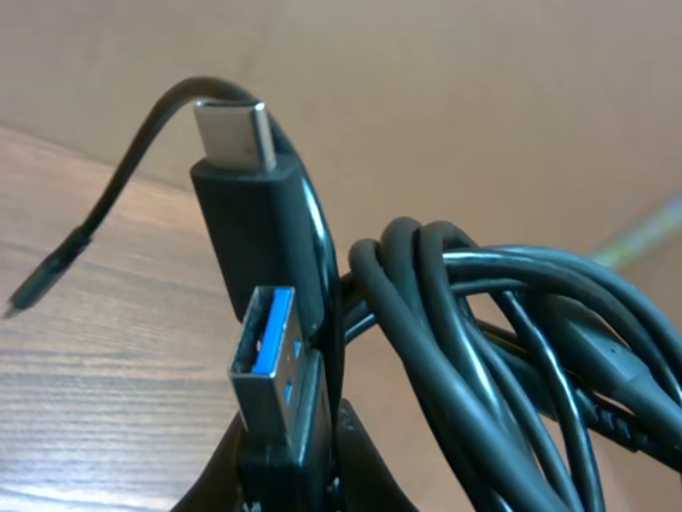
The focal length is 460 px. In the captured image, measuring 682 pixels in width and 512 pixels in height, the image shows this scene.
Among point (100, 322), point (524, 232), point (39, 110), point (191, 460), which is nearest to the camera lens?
point (191, 460)

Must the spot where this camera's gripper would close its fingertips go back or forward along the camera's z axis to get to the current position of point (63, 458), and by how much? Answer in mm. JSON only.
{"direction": "forward", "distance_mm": 236}

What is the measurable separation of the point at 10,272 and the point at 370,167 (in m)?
0.432

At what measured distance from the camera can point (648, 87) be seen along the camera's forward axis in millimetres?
613

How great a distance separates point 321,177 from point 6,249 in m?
0.374

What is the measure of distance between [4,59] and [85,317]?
0.930ft

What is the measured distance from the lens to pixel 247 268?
9.0 centimetres

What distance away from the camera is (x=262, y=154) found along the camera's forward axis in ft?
0.269

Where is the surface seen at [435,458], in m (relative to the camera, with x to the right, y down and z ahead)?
(0.112, 0.241, 0.557)

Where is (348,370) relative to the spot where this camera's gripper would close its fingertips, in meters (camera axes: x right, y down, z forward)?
(0.016, 0.106, 0.472)

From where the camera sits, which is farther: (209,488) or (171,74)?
(171,74)

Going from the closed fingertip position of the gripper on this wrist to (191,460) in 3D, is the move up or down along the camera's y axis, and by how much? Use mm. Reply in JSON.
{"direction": "down", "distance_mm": 142}

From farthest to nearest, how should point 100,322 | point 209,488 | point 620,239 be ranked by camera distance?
point 620,239 → point 100,322 → point 209,488

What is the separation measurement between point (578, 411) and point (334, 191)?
55.3 cm

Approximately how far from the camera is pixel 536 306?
117mm

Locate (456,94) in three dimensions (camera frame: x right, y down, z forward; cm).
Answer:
(14.0, -19.7, 57.2)

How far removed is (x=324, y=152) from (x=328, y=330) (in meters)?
0.525

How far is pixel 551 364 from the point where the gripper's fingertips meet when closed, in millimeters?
63

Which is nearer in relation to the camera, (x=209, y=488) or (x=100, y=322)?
(x=209, y=488)

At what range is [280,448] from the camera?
68 mm

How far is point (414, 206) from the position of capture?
0.697m

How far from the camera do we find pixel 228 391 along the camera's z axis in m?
0.451

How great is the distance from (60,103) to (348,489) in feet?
1.864

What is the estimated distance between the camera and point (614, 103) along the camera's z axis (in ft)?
2.036

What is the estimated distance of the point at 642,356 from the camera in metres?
0.112

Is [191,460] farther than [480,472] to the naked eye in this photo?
Yes

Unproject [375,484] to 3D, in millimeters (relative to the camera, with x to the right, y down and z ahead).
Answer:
(5, 30, 61)
